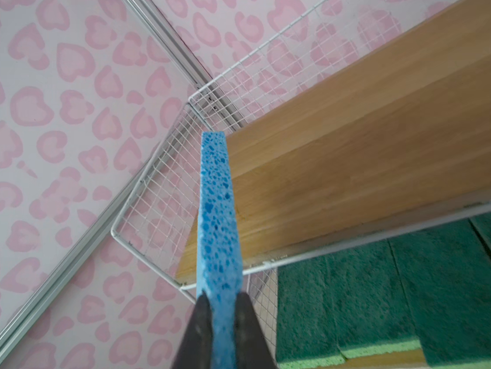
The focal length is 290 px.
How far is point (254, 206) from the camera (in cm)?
24.5
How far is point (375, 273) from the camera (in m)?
0.290
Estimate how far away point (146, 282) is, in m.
0.668
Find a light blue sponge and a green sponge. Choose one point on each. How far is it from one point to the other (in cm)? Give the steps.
Light blue sponge: at (220, 253), depth ≈ 10.4 cm
Green sponge: at (473, 329), depth ≈ 21.5 cm
Difference in the image plane ≈ 20.7 cm
Depth difference = 21.5 − 10.4 = 11.1 cm
Total distance = √(difference in the image plane² + depth difference²) = √(20.7² + 11.1²) = 23.5 cm
